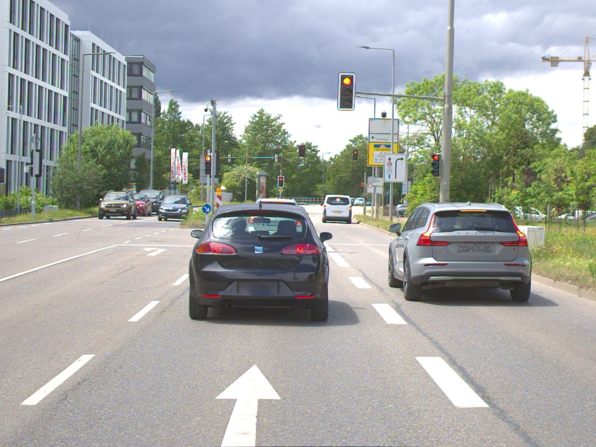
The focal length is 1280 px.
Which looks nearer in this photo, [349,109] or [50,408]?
[50,408]

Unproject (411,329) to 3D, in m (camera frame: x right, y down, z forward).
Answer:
(1.34, 1.25, 15.11)

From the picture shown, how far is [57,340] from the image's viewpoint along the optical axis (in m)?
13.6

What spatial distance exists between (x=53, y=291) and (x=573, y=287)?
337 inches

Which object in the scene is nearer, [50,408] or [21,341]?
[50,408]

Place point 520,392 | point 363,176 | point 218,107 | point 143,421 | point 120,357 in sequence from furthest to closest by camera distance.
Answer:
point 363,176 → point 218,107 → point 120,357 → point 520,392 → point 143,421

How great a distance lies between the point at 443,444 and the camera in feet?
26.2

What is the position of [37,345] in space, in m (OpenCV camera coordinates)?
(-2.68, 1.24, 13.17)

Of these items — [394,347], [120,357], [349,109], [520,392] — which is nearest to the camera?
[520,392]

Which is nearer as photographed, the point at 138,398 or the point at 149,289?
the point at 138,398

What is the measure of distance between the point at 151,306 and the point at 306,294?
11.7 ft

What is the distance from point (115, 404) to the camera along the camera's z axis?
943cm

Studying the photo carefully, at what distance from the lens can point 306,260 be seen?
586 inches

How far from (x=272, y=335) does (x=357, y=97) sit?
110ft

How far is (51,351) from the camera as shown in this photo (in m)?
12.6

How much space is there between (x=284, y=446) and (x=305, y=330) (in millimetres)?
6979

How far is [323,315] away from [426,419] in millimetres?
6545

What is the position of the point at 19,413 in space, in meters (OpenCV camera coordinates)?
(-1.95, 1.32, 8.96)

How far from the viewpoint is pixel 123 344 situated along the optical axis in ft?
43.1

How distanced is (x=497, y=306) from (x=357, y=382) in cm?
801

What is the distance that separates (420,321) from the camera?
16.2 metres

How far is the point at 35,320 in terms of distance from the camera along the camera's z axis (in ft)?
50.6

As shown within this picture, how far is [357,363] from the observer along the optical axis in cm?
1193
